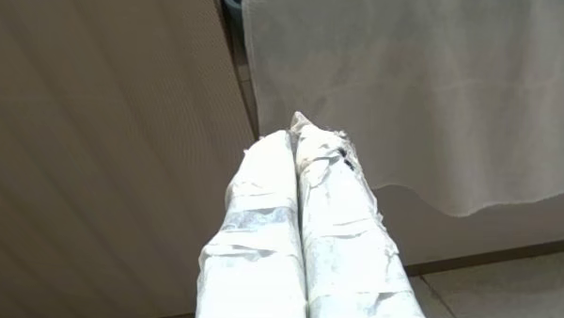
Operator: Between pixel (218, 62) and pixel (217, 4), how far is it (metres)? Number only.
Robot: 0.042
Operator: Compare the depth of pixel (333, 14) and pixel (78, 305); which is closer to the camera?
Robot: pixel (333, 14)
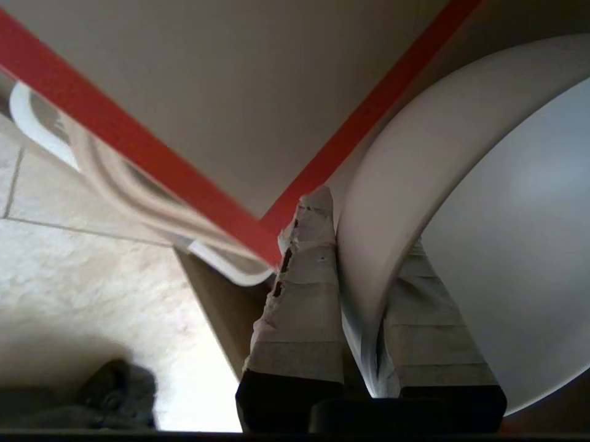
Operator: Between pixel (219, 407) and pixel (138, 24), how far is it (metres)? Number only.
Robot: 0.856
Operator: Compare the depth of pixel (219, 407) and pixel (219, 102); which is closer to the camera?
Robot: pixel (219, 102)
